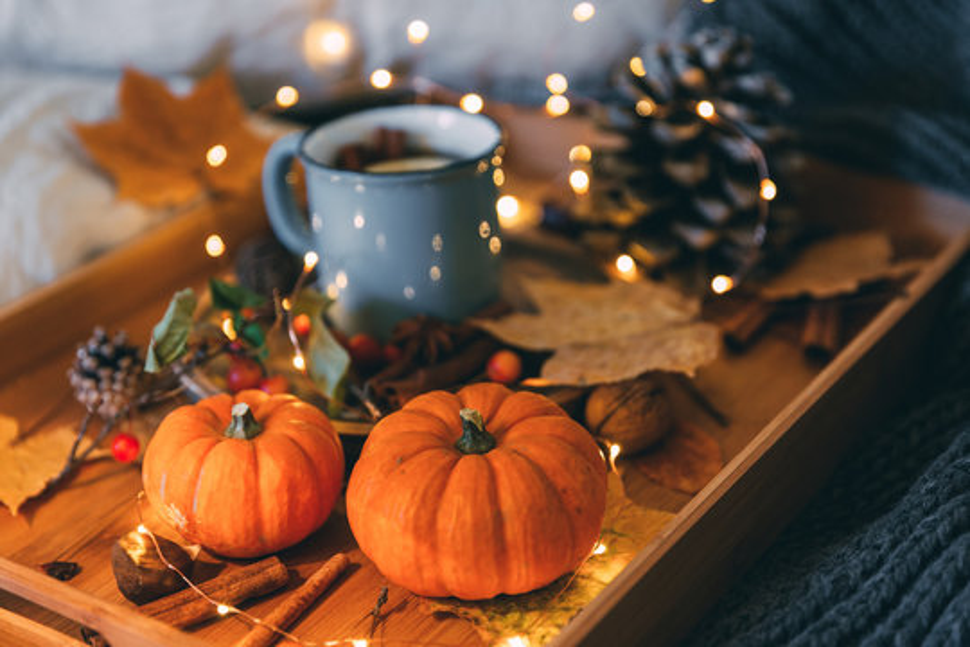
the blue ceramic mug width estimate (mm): 94
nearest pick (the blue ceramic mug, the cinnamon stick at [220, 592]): cinnamon stick
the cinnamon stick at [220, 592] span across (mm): 12
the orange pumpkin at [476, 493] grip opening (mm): 84
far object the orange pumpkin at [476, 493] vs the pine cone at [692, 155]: pine cone
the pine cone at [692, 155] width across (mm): 85
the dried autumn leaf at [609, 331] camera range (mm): 555
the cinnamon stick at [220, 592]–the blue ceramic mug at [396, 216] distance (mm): 159
